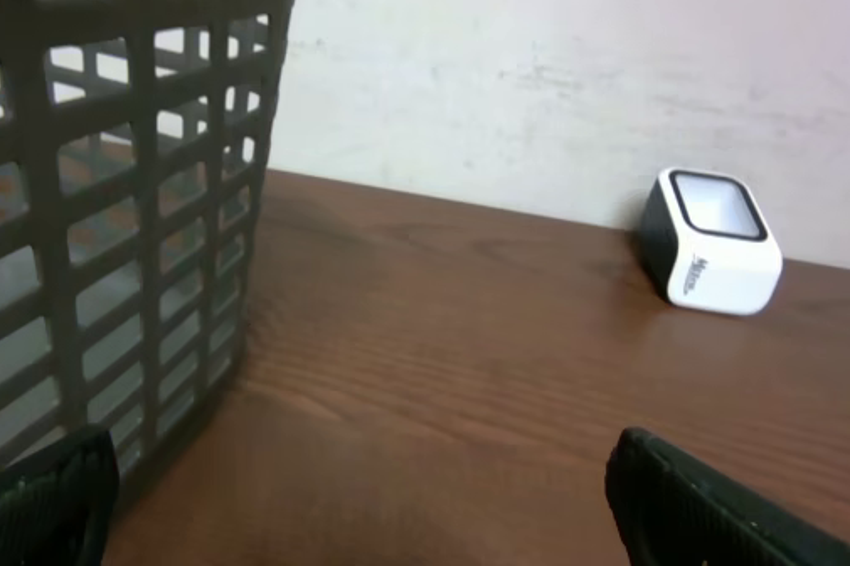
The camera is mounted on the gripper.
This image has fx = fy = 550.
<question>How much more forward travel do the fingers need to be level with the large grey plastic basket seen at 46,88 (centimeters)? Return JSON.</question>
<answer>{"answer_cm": 5.4}</answer>
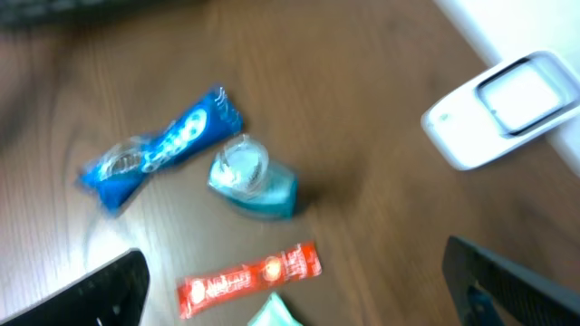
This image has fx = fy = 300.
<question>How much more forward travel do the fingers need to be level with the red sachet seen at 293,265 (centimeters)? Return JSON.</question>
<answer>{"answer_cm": 18.1}</answer>
